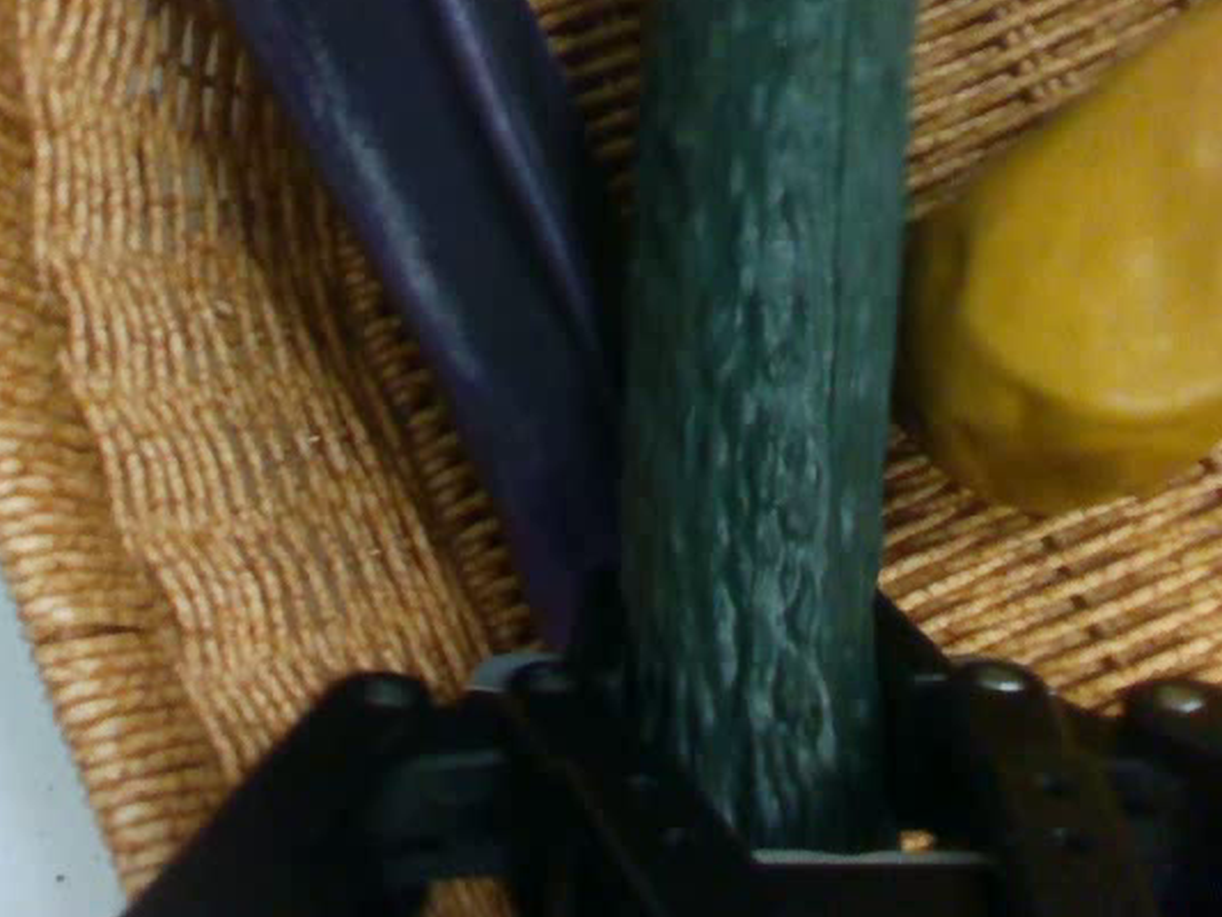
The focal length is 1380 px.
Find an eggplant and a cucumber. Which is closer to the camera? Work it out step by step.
Eggplant: pixel (423, 179), depth ≈ 19.6 cm
Cucumber: pixel (766, 342), depth ≈ 14.6 cm
Compare the depths: 14.6 < 19.6
Answer: cucumber
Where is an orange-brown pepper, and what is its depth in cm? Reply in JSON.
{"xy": [1090, 296], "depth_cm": 17.6}
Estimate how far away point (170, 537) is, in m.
0.20
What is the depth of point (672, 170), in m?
0.15
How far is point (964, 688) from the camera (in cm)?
13.3
